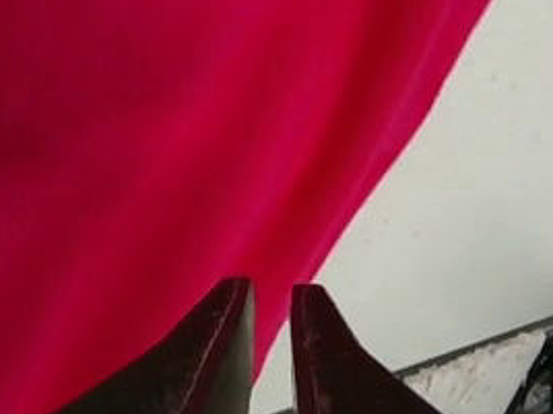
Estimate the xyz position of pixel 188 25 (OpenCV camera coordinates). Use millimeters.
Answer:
(-20, -41, 181)

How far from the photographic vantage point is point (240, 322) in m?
0.12

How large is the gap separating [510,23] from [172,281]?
0.15 meters

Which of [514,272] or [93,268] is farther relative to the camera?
[514,272]

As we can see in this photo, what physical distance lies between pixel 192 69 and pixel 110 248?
0.160 ft

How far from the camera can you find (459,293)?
37.1cm

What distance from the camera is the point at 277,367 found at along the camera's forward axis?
0.983 feet

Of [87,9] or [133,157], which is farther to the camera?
[133,157]

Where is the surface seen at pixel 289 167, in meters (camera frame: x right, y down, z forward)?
(0.004, -0.011, 0.230)

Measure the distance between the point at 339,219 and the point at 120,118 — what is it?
90mm

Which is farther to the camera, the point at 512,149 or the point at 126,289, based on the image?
the point at 512,149

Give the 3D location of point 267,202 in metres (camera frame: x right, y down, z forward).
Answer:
(-0.003, -0.001, 0.230)

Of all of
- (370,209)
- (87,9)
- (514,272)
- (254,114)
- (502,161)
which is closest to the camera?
(87,9)

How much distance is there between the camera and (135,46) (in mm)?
176

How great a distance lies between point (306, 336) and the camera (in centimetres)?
11.0

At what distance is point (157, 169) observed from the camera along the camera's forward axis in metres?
0.20

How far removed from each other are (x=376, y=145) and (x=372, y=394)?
15.6 centimetres

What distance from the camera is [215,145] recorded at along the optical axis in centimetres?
20.5

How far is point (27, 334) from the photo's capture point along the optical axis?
19.6 cm

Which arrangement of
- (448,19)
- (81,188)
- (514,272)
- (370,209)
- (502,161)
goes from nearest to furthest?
(81,188), (448,19), (370,209), (502,161), (514,272)

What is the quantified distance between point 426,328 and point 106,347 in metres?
0.19

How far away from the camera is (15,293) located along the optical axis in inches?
7.42

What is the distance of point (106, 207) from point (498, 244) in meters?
0.23
